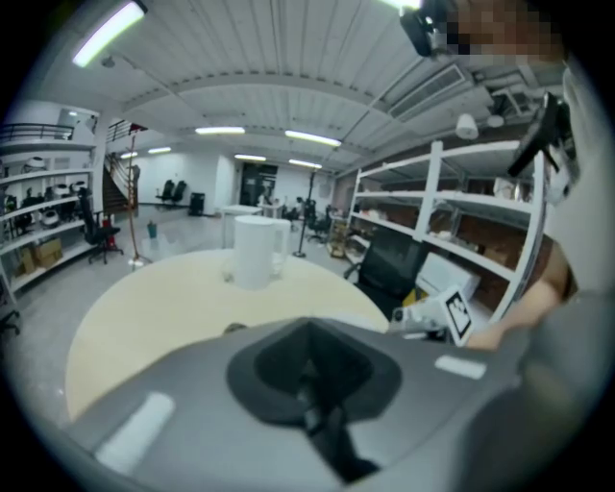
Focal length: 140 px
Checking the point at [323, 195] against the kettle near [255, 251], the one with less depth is the kettle near [255, 251].
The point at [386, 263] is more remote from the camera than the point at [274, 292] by 70 centimeters.
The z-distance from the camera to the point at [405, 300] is 106 centimeters.
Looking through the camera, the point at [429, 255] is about 114 centimeters away.
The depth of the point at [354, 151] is 347 centimeters.
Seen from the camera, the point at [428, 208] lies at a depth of 119 centimeters.
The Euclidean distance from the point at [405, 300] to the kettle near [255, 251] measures 125 centimeters.
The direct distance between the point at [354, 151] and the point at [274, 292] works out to 428 centimeters.
